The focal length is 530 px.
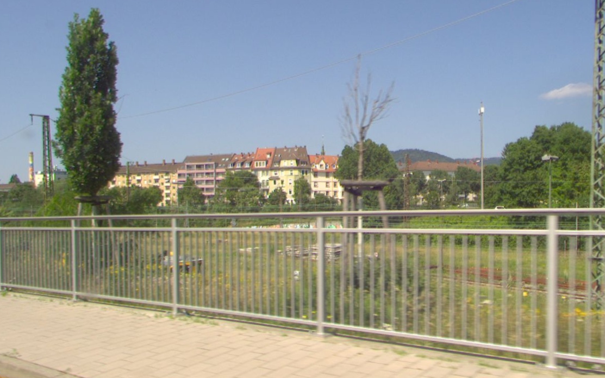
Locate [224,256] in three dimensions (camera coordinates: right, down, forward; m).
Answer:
(-0.95, 0.81, 6.73)

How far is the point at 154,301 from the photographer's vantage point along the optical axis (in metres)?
7.94

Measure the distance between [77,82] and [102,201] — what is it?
8.13 ft

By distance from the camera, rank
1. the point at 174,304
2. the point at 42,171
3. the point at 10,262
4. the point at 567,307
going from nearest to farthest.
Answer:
the point at 174,304, the point at 10,262, the point at 567,307, the point at 42,171

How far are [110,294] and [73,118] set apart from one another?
4989 mm

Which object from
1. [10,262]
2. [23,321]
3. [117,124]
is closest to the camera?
[23,321]

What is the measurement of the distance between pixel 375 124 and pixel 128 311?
4.35 meters

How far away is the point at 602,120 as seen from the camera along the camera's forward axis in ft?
56.9

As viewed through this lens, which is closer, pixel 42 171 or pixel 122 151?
pixel 122 151

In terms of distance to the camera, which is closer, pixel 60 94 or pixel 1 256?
pixel 1 256

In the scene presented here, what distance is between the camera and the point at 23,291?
1021 centimetres

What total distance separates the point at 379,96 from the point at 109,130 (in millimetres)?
6899

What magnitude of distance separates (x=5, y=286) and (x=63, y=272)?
1.03m

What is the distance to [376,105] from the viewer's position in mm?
7899

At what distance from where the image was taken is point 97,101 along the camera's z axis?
474 inches

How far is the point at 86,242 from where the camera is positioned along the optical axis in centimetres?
867

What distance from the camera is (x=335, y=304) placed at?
6961 millimetres

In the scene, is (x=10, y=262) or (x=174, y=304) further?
(x=10, y=262)

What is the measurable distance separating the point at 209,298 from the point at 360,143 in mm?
3223

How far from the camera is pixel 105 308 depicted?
8009mm

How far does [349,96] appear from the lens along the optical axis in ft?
25.5

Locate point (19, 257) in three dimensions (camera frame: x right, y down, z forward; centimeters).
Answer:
(-507, 120, 1020)

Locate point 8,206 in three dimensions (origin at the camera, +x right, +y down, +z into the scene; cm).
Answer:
(-1486, 91, 2903)
